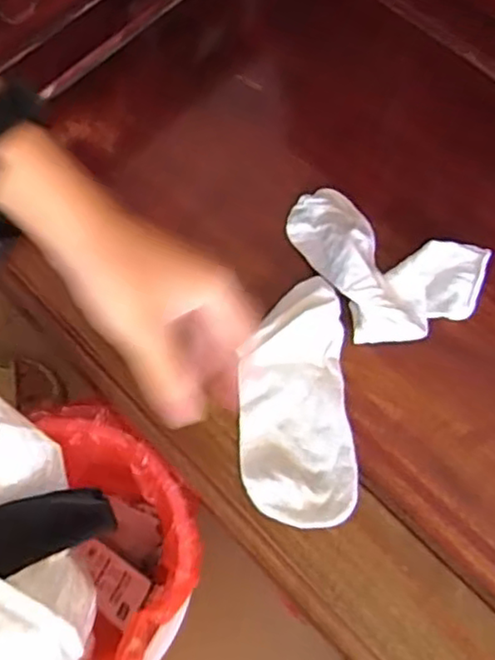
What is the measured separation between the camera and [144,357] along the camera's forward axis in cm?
32.5

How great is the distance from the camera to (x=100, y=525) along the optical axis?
0.384 metres

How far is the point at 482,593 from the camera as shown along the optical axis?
1.425 feet

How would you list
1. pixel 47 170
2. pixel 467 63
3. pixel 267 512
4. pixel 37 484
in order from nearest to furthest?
pixel 47 170 < pixel 37 484 < pixel 267 512 < pixel 467 63

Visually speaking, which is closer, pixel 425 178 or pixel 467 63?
pixel 425 178

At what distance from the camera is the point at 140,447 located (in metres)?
0.600

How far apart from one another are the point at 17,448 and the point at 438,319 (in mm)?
306

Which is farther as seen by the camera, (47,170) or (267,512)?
(267,512)

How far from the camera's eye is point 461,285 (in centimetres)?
49.2

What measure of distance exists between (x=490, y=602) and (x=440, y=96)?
40.4 centimetres

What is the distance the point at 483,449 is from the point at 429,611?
11.4cm

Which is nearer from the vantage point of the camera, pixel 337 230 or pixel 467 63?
pixel 337 230

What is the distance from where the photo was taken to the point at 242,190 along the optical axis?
551 mm

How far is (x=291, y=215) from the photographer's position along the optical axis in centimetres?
52.8

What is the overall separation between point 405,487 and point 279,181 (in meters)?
0.262

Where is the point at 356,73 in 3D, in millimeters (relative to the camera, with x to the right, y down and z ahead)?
(99, -234, 592)

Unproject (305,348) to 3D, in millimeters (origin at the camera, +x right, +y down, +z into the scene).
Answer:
(42, 13, 479)

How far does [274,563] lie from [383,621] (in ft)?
0.251

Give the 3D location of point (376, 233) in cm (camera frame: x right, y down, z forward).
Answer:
(10.2, -7.6, 51.8)

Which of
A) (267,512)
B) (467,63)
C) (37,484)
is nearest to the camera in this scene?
(37,484)

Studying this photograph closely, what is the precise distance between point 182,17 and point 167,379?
1.465 ft

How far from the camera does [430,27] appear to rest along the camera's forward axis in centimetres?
60.2

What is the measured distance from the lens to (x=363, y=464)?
46.8 cm
